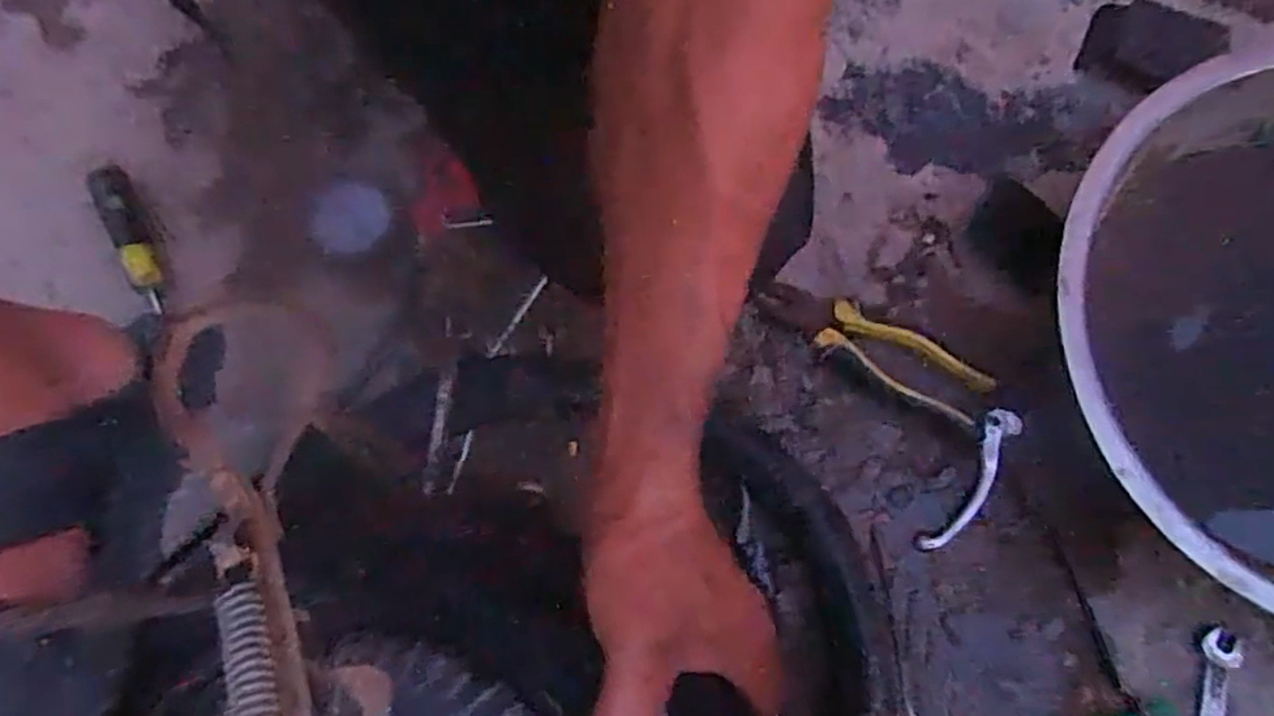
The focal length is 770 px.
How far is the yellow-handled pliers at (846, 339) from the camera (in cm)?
55.1
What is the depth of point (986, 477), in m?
0.531
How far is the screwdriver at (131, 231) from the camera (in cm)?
57.2
